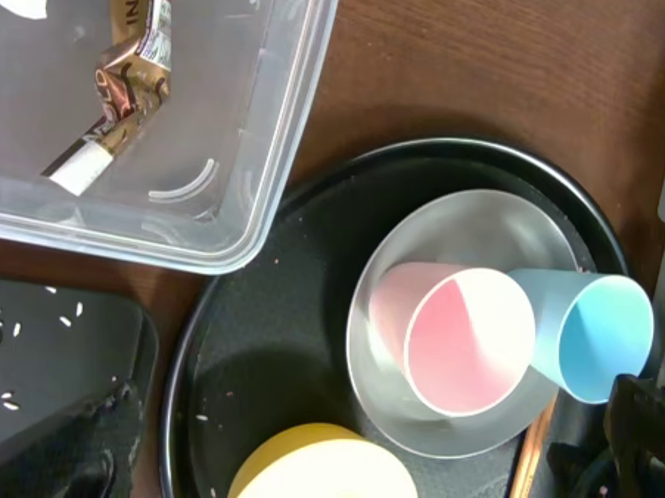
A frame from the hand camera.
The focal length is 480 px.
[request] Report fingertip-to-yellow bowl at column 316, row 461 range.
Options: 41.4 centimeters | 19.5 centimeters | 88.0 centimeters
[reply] 19.5 centimeters
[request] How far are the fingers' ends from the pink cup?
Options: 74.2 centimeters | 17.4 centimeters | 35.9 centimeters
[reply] 17.4 centimeters
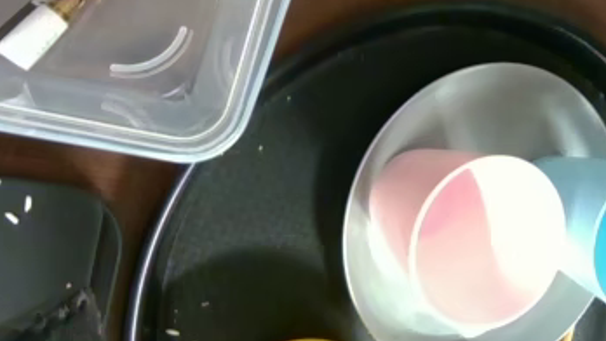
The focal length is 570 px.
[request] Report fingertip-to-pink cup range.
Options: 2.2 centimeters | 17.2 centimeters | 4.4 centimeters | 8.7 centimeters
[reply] 17.2 centimeters
